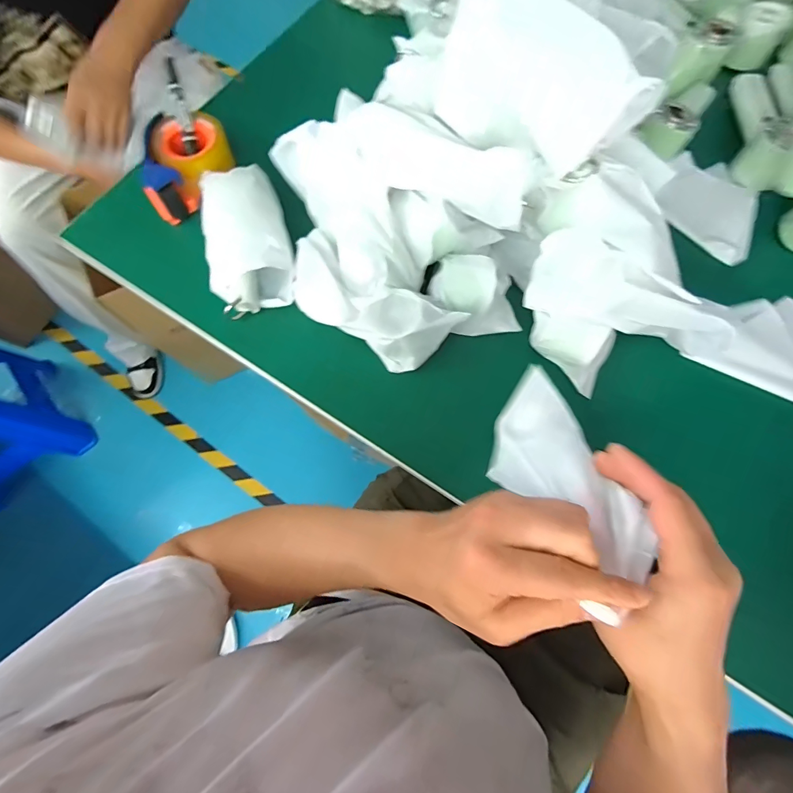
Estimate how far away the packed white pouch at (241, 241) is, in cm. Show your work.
Edge pixels: (233, 168), (259, 310)
True size: about 17.8 cm
Size in the image = sqrt((259 - 233)^2 + (310 - 168)^2) = 144 px
Focal length: about 400 px
Depth = focal length * true size / size in the image = 400 * 17.8 / 144 = 49.4 cm
